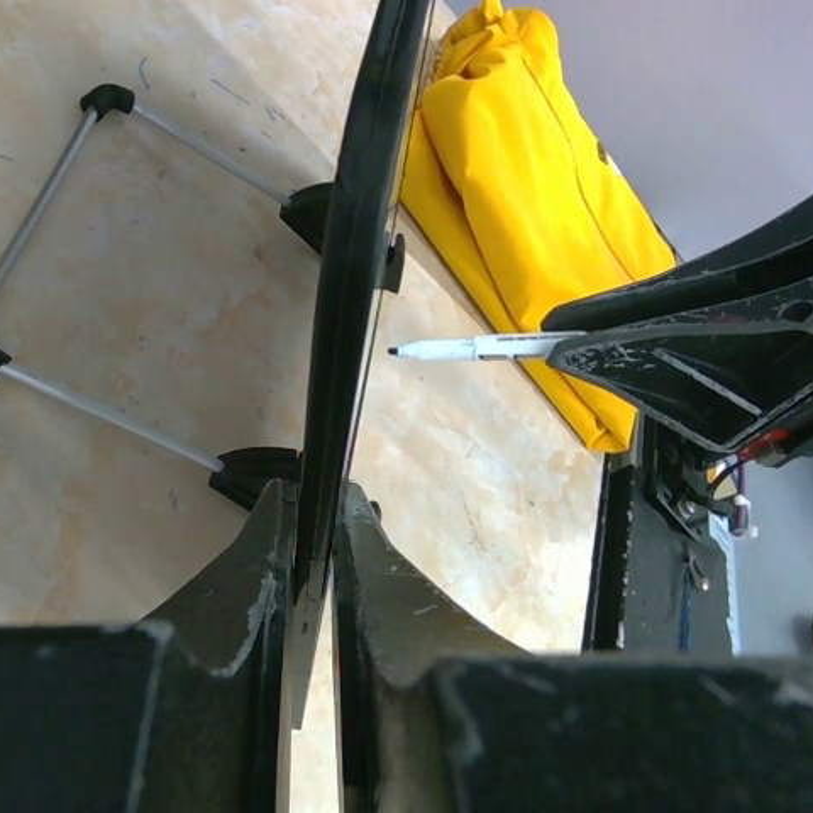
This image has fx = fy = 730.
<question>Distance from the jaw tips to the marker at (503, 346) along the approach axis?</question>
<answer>Approx. 11.8 centimetres.</answer>
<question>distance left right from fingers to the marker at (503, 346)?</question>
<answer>7.3 centimetres to the right, roughly.</answer>
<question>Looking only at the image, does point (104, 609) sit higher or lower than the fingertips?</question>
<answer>Point (104, 609) is lower in the image.</answer>
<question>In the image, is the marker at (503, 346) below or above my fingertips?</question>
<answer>In the image, the marker at (503, 346) is above the fingertips.</answer>
